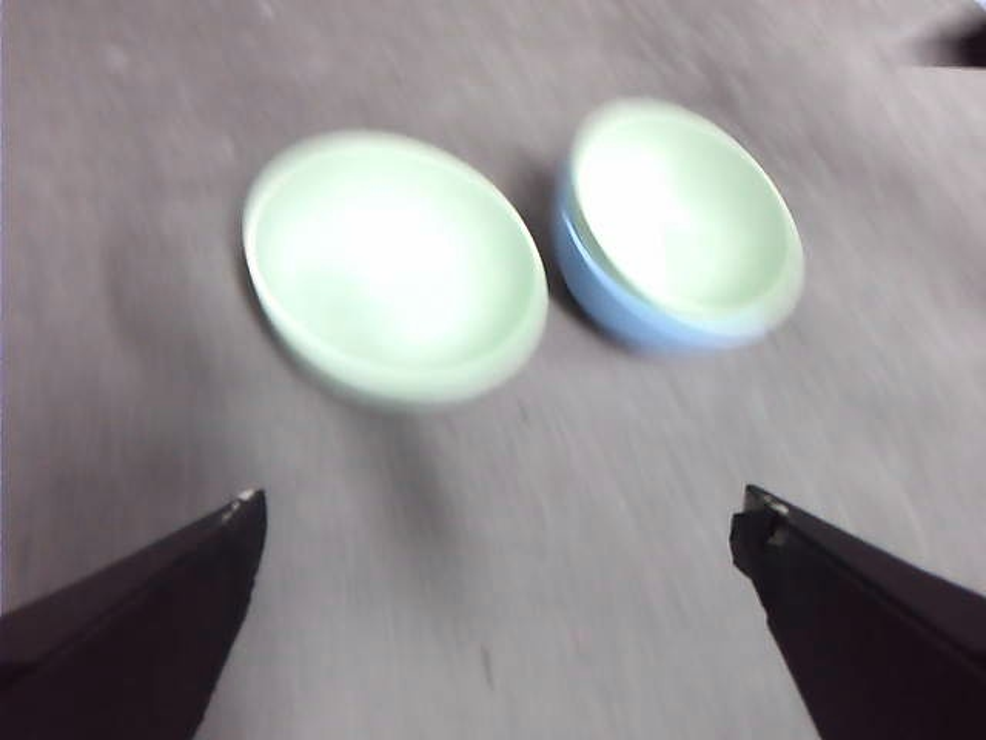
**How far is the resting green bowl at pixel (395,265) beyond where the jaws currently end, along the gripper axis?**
Looks like 25.4 cm.

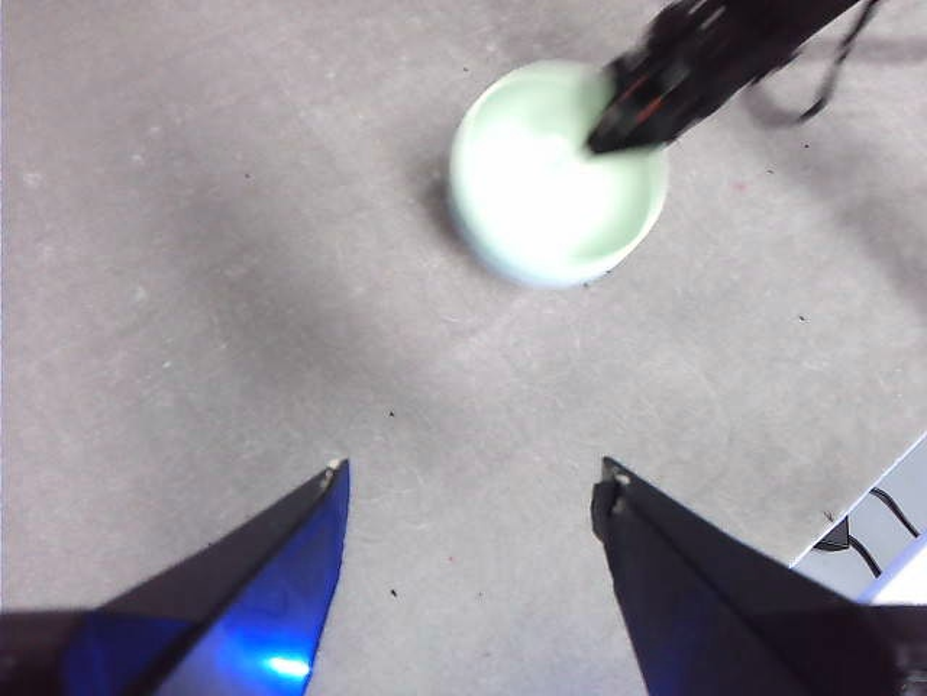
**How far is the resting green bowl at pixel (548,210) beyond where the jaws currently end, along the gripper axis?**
Looks like 37.6 cm.

